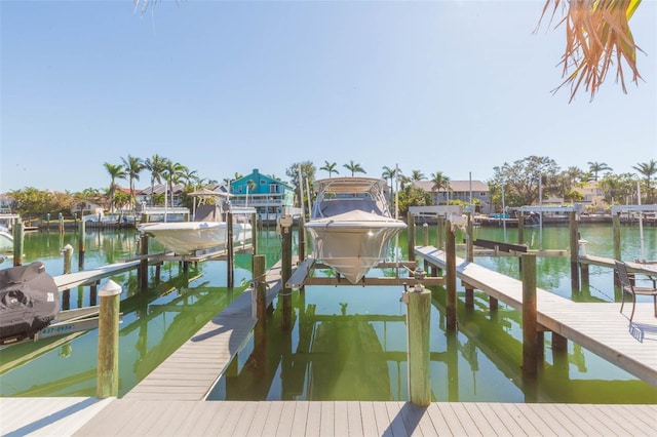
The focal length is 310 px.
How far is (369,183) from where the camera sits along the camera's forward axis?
8.93 meters

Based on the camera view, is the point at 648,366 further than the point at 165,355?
No

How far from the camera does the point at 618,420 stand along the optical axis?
3.22m

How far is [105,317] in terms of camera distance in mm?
3637

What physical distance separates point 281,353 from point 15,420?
14.7 ft

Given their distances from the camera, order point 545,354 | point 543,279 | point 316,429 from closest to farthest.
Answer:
point 316,429 < point 545,354 < point 543,279

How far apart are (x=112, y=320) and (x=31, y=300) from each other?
1565 mm

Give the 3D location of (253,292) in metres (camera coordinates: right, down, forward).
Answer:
(-1.54, 1.52, 6.36)

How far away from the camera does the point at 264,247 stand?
26.4 meters

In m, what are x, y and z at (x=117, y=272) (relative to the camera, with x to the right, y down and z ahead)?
(-7.21, 1.84, 10.62)

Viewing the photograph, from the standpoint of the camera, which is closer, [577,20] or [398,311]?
[577,20]

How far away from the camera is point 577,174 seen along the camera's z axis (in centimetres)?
5231

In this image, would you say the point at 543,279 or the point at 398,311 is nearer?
the point at 398,311

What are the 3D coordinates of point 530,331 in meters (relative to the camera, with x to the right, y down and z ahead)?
(3.58, 2.01, 5.51)

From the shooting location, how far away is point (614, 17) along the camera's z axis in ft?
5.41

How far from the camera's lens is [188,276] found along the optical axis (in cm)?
1467

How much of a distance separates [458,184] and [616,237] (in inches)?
2341

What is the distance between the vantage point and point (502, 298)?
21.8 feet

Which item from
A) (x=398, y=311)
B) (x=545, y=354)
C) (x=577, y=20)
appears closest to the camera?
(x=577, y=20)

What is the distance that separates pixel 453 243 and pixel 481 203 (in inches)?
2307

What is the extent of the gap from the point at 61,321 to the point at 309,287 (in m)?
8.16

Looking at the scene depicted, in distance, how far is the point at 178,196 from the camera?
54.0 metres

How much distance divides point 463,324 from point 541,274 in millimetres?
8381
